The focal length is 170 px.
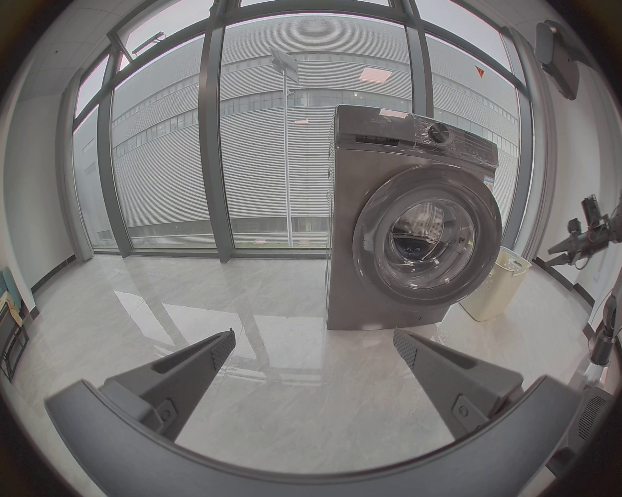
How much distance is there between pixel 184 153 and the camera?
1.024m

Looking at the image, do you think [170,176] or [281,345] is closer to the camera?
[281,345]

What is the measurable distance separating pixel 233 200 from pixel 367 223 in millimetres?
1119

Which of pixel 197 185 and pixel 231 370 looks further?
pixel 197 185

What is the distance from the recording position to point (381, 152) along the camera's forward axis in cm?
38.9

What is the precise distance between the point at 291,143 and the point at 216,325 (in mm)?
1186

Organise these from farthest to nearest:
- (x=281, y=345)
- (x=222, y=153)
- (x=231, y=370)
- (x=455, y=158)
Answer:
(x=222, y=153)
(x=281, y=345)
(x=231, y=370)
(x=455, y=158)

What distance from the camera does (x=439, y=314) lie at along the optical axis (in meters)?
0.642

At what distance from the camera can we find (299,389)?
477 mm

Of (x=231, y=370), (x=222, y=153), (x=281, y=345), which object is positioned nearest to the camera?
(x=231, y=370)

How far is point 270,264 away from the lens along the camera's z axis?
4.105ft

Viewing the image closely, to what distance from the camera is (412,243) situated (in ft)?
1.751

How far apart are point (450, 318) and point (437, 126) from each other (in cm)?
90.4

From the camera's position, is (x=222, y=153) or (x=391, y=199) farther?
(x=222, y=153)

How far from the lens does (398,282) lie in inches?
21.73

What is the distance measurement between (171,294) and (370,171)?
1.276 metres

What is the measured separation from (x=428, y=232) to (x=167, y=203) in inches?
73.36

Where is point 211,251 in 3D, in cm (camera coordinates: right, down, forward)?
(-86.6, 3.2, 135.2)

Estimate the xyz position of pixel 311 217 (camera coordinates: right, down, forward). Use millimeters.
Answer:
(10, -226, 1264)

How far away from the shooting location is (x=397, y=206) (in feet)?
1.401

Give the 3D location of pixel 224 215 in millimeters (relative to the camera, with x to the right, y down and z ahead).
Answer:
(-666, -245, 1203)

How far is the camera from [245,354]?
59.2 cm

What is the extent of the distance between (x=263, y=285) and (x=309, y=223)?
0.576 meters
